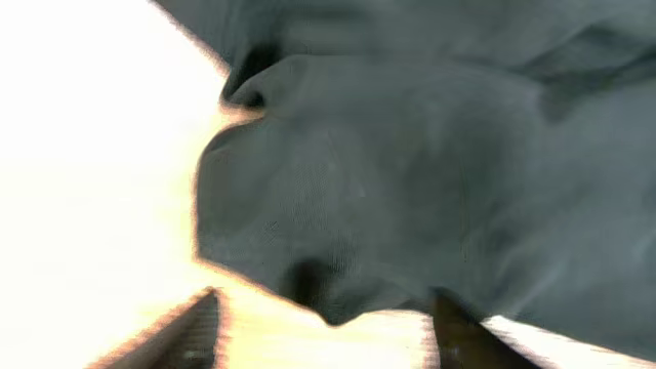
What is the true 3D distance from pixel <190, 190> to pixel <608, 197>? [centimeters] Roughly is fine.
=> 27
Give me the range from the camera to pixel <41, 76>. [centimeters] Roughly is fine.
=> 15
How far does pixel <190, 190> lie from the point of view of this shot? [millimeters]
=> 178
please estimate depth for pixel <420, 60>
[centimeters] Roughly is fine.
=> 18
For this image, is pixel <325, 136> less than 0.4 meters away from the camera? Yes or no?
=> yes
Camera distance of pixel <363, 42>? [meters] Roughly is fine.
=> 0.17
